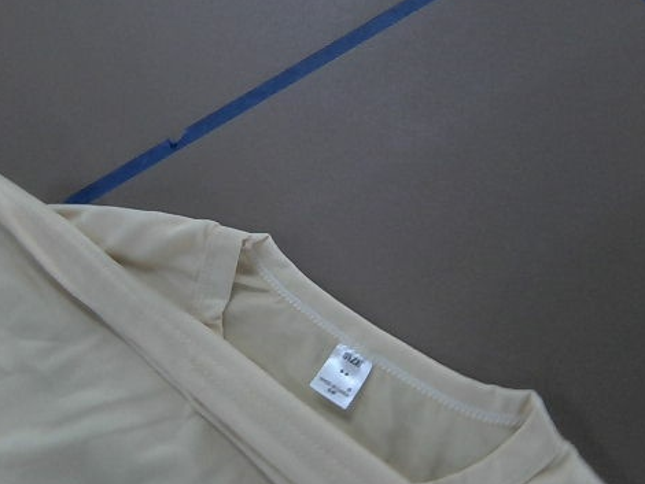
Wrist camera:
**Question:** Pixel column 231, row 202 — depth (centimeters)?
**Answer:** 34.2

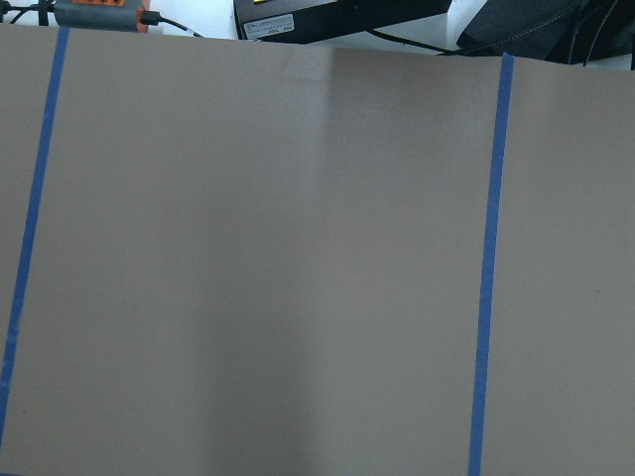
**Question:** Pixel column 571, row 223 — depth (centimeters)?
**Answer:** 39.0

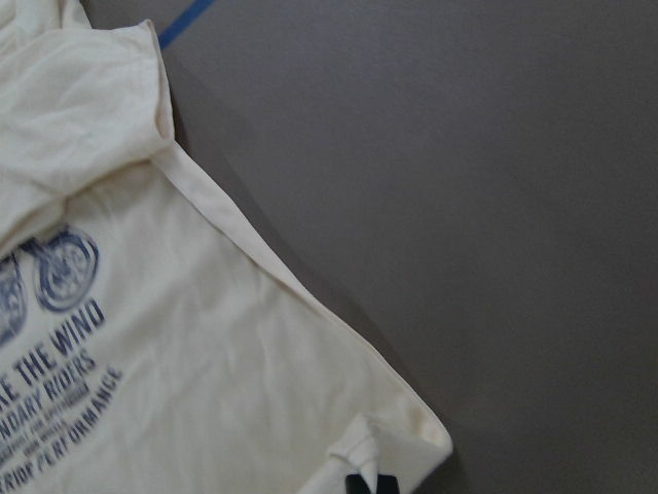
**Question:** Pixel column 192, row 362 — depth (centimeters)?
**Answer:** 26.3

